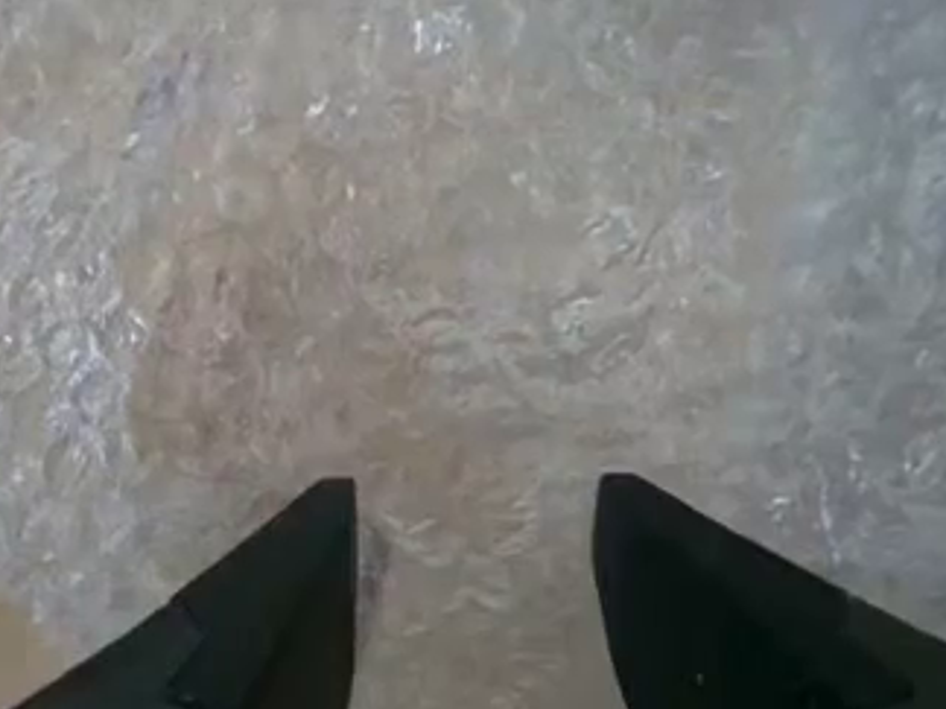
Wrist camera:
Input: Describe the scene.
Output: A crinkled, shiny, translucent surface that looks like plastic wrap fills most of the view, in grey and brownish tones. Two dark gripper fingers reach in from the bottom edge. A small tan patch shows at the lower left.
Input: For the wrap seen at column 430, row 214, give the up-or-down offset from the gripper's boresight in the wrist image.
Output: 2.8 centimetres up
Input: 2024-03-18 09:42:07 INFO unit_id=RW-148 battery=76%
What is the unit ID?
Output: RW-148
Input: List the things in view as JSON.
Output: ["crinkled translucent wrap", "left gripper finger", "right gripper finger"]
Input: how far forward must the claw go to be level with the wrap seen at column 430, row 214
Output: approximately 3.9 centimetres
Input: Estimate the left/right move needed to align the gripper with the wrap seen at column 430, row 214.
Output: 0.6 centimetres to the left
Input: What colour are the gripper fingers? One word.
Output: Black
